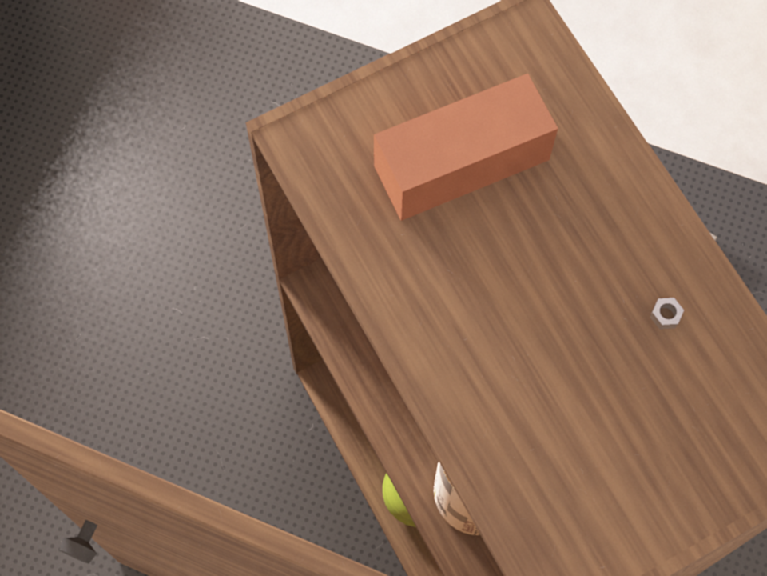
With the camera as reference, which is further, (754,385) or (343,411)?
(343,411)

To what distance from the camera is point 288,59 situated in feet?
4.728

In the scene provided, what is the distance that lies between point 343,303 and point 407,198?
0.952 feet

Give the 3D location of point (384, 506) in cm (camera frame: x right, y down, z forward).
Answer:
(0.1, 20.6, 126.4)

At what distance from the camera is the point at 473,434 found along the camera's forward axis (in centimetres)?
76.5

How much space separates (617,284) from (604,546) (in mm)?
156

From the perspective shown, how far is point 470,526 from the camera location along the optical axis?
0.969m

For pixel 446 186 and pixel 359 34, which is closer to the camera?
pixel 446 186

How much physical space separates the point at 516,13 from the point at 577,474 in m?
0.302

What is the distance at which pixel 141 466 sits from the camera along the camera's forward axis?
128.4 cm

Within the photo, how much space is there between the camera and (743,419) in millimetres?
769

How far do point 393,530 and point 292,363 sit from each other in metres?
0.187

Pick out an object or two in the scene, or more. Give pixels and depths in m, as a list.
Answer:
- nut [669, 306]: 0.788 m

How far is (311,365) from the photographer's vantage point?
51.68 inches

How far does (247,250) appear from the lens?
4.471 feet

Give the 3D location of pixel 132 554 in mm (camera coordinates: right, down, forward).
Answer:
(-208, 220, 1109)

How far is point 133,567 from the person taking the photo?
123.7 cm

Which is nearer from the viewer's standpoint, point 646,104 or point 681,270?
point 681,270
